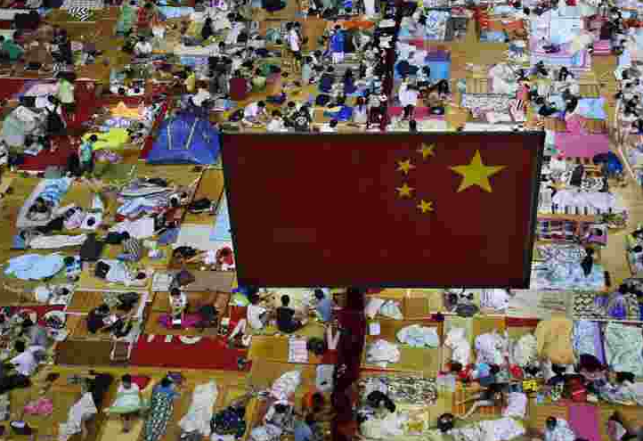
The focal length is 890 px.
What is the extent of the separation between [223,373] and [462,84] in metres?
10.4

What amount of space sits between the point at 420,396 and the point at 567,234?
5216mm

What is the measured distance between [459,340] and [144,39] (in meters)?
13.0

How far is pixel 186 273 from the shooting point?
18602 millimetres

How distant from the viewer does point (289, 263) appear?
14.7 meters

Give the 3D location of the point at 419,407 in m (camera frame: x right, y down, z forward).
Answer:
(1.76, 3.38, 16.00)

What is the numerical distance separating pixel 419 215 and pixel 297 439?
183 inches

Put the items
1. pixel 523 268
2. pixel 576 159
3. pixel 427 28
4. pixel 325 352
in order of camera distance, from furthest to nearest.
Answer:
pixel 427 28 → pixel 576 159 → pixel 325 352 → pixel 523 268

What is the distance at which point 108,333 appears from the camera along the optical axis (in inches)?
696

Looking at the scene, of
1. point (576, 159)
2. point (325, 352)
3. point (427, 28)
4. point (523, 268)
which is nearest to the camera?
point (523, 268)

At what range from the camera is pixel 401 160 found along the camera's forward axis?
13543mm

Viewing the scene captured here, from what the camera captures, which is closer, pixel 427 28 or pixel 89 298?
pixel 89 298

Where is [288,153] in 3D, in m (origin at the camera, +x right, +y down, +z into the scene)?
(-0.50, -1.02, 13.68)

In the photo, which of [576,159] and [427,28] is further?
[427,28]

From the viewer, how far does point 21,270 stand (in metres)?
19.0

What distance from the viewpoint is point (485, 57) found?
23.8 m

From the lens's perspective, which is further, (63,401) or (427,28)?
(427,28)

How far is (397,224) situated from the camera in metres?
14.1

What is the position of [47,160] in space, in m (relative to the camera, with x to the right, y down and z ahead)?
(-6.62, -1.44, 21.66)

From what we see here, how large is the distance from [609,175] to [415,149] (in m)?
8.35

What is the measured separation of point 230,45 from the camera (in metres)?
24.6

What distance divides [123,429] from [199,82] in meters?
10.4

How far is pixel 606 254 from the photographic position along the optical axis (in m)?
18.4
